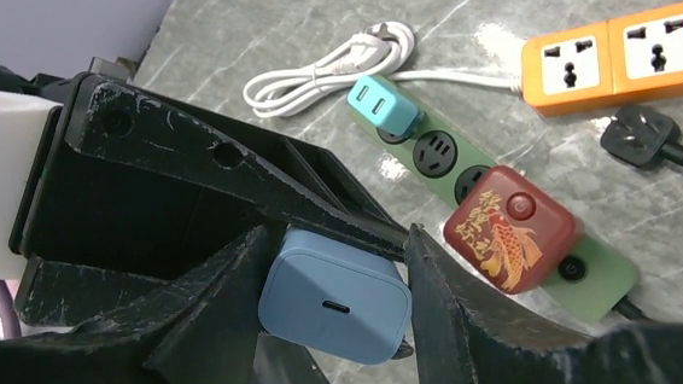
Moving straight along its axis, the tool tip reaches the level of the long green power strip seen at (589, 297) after 0.051 metres.
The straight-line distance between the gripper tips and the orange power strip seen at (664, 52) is 0.251 metres.
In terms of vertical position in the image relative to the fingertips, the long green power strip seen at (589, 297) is further down.
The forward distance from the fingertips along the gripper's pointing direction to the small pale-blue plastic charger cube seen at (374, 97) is 0.184 metres.
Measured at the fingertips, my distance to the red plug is 0.143 metres.
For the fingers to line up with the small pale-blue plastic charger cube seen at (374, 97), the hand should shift 0.020 metres right.
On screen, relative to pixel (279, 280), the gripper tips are higher.
